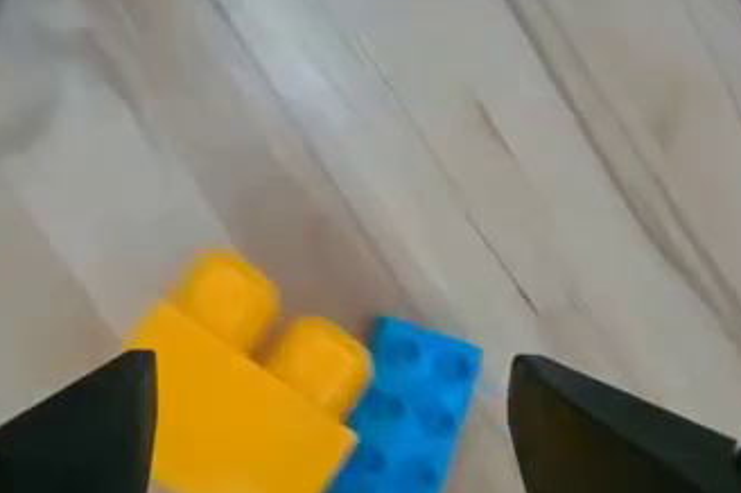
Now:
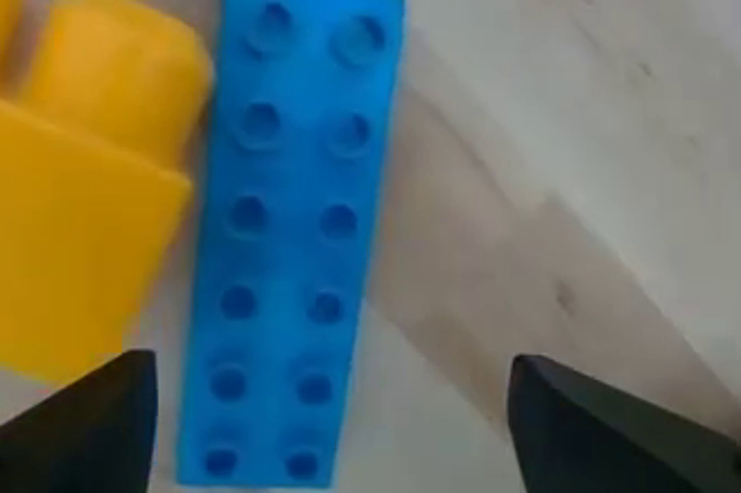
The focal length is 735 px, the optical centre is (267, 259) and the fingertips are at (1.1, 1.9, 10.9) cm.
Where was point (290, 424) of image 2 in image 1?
out of view
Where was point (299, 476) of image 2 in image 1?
out of view
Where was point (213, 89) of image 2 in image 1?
[371, 381]
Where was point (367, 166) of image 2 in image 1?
[447, 444]
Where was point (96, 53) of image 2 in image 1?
[309, 349]
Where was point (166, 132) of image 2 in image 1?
[341, 402]
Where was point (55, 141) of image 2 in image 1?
[286, 396]
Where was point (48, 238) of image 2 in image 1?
[271, 452]
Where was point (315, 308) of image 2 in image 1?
out of view
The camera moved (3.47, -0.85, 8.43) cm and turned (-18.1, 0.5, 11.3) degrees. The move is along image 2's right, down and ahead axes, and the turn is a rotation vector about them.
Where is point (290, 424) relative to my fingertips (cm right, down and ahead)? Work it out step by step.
Same point in image 1: out of view, so can't triangulate
Depth by eye: about 14.1 cm
Right of the camera = (x - centre x) * depth / focal length = (290 - 267) * 14.1 / 735 = 0.4 cm
Down from the camera = (y - centre y) * depth / focal length = (424 - 259) * 14.1 / 735 = 3.2 cm
Offset = (right, down, depth) - fingertips = (0.4, 3.2, 14.1) - (1.1, 1.9, 10.9) = (-0.7, 1.3, 3.2) cm
Between the fingers? no
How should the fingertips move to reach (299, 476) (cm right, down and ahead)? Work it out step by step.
Same point in image 1: out of view, so can't triangulate
Depth by eye: about 14.5 cm
Right of the camera = (x - centre x) * depth / focal length = (299 - 267) * 14.5 / 735 = 0.6 cm
Down from the camera = (y - centre y) * depth / focal length = (476 - 259) * 14.5 / 735 = 4.3 cm
Offset = (right, down, depth) - fingertips = (0.6, 4.3, 14.5) - (1.1, 1.9, 10.9) = (-0.5, 2.4, 3.6) cm
Between the fingers? no
